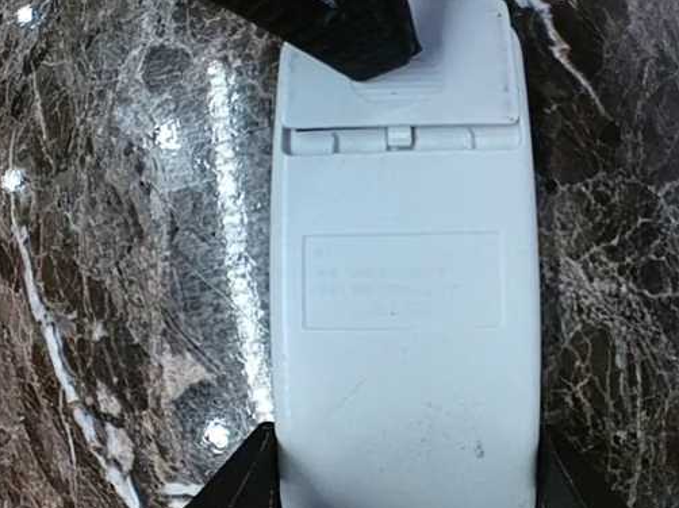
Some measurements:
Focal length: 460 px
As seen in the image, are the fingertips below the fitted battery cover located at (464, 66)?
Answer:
yes
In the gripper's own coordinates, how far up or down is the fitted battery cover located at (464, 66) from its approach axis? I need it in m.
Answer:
0.075 m up
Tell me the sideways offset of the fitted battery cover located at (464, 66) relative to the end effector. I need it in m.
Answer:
0.011 m to the right
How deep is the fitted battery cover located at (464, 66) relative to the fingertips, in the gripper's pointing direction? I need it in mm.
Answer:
33 mm
